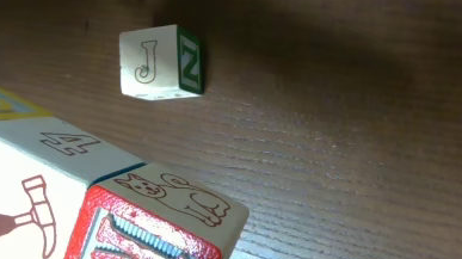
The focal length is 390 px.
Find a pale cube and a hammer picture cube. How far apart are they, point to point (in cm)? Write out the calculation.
Pale cube: at (160, 51), depth ≈ 17.3 cm
Hammer picture cube: at (34, 165), depth ≈ 9.0 cm
Offset in the image plane ≈ 5.0 cm
Depth offset = 17.3 − 9.0 = 8.3 cm
Distance = √(offset in the image plane² + depth offset²) = √(5.0² + 8.3²) = 9.7 cm
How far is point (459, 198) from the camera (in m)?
0.167
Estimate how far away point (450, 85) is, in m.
0.167
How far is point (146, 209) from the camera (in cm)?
8.4
